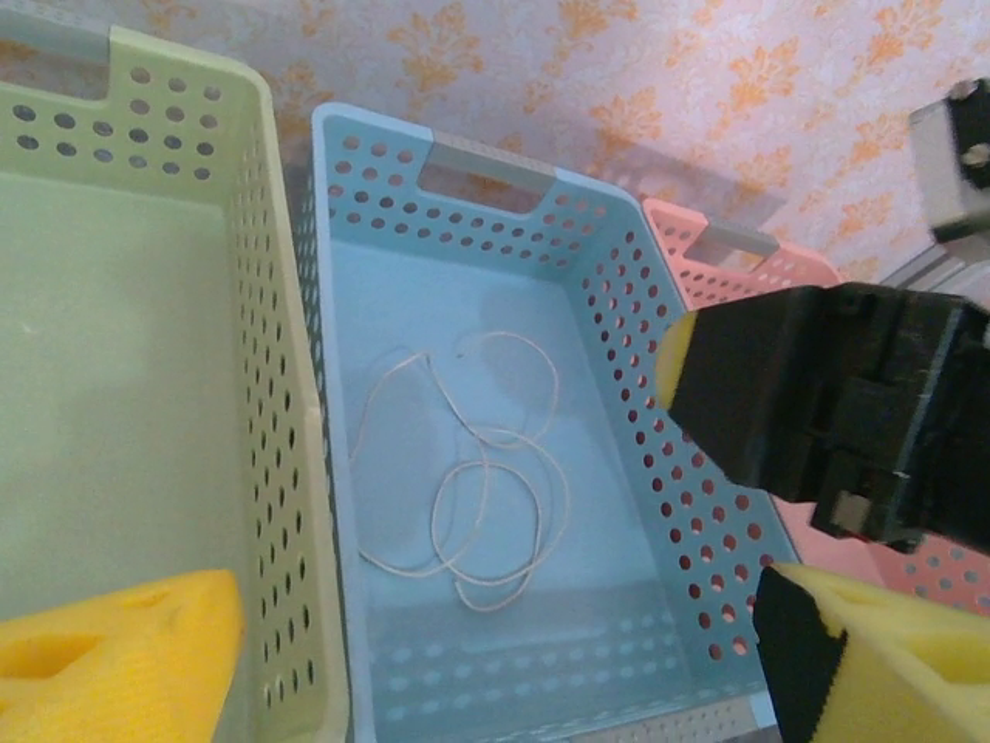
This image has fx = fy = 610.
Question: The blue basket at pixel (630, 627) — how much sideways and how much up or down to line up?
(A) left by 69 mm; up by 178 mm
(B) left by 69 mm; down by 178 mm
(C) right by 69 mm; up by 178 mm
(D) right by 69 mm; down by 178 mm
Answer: D

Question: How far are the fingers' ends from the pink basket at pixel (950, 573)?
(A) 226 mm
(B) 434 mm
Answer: B

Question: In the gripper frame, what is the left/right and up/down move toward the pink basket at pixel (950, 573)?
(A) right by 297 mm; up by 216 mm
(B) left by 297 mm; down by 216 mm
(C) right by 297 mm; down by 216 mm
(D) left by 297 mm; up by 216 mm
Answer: C

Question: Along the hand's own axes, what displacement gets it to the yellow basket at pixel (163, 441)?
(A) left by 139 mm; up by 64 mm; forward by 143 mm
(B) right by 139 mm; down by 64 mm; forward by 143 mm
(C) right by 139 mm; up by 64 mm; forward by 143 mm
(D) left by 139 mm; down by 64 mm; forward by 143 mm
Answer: D

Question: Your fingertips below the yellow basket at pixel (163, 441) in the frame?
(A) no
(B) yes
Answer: B

